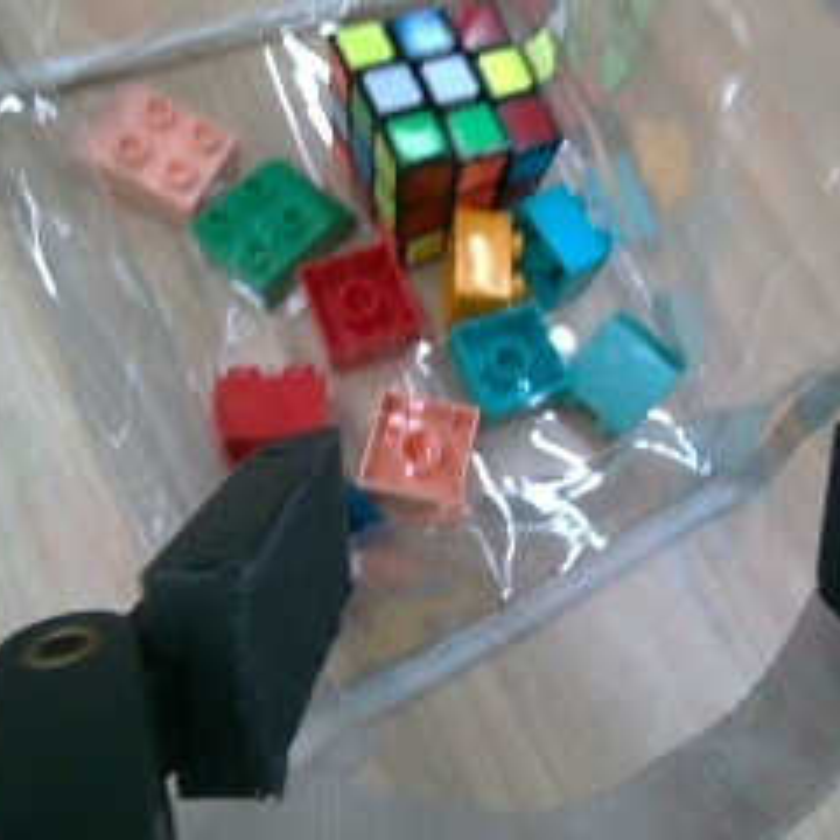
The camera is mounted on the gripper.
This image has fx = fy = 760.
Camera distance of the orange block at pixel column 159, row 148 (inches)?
9.7
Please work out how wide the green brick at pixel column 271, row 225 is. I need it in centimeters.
3.9
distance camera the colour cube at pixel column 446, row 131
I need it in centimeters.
22.8
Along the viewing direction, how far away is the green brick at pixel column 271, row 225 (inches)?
9.8
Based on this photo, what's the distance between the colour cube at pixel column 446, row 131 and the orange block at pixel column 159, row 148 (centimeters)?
9.7
